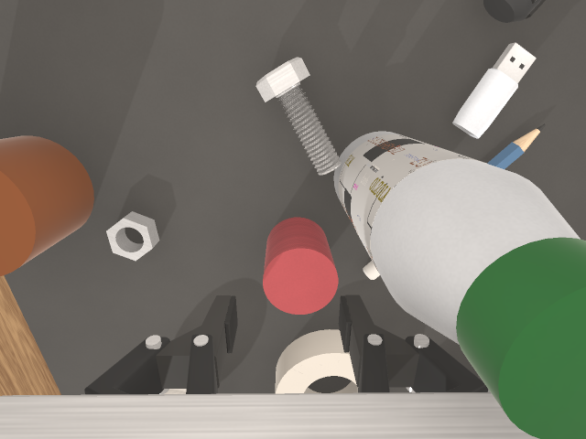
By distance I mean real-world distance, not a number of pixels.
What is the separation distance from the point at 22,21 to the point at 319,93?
125mm

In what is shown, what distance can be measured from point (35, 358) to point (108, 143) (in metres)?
0.674

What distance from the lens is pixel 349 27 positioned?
0.475ft

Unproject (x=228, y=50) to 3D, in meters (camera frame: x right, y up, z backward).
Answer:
(-0.027, 0.072, -0.147)

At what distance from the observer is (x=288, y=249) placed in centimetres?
13.8

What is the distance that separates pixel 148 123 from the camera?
0.156m

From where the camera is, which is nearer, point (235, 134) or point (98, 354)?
point (235, 134)

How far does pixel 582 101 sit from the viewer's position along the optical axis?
0.158 m

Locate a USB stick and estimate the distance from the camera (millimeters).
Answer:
(493, 91), 148 millimeters

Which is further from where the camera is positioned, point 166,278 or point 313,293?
point 166,278

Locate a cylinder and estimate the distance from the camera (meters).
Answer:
(298, 267), 0.140 meters

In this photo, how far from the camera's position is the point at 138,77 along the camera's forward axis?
5.87 inches

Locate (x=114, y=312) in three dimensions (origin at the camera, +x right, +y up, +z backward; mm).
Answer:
(-97, -51, -188)

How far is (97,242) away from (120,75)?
82 mm

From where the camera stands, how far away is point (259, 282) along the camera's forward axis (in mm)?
184

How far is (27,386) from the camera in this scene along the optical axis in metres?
0.606

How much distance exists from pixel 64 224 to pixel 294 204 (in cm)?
10.1

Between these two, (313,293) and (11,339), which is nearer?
(313,293)

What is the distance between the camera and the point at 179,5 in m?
0.140

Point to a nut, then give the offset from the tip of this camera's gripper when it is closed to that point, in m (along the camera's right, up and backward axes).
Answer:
[125,243], offset (-0.080, 0.025, -0.031)

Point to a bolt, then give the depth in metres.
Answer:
[301,113], 0.142 metres

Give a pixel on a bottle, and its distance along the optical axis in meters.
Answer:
(479, 270), 0.061 meters
